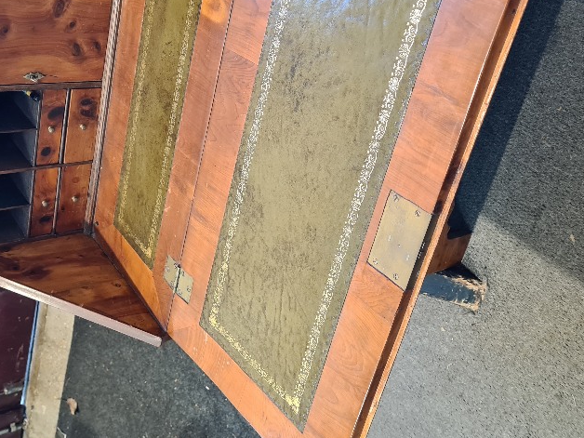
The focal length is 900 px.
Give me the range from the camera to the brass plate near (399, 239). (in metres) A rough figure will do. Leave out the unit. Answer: 0.99
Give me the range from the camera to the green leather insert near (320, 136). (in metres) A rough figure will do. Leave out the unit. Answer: 1.07
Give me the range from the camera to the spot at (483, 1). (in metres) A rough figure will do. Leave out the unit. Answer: 0.90
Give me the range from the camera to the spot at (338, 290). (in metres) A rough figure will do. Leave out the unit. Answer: 1.06
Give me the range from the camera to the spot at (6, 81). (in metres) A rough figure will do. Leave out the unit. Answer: 1.33
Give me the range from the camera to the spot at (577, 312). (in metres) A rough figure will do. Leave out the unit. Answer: 1.28
